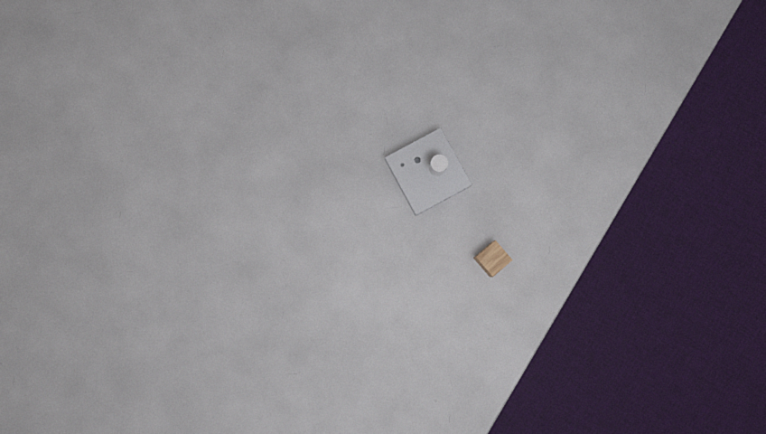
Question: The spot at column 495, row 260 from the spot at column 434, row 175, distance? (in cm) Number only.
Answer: 12

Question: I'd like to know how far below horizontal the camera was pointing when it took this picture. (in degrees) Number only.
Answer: 85

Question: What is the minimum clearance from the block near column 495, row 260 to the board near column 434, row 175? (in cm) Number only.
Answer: 7

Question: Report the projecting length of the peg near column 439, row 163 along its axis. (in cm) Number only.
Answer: 4

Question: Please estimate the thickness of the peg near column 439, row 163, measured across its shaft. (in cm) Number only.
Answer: 2

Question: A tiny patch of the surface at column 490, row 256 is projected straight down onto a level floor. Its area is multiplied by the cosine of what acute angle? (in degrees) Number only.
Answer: 0

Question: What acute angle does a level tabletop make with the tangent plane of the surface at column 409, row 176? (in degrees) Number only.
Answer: 0

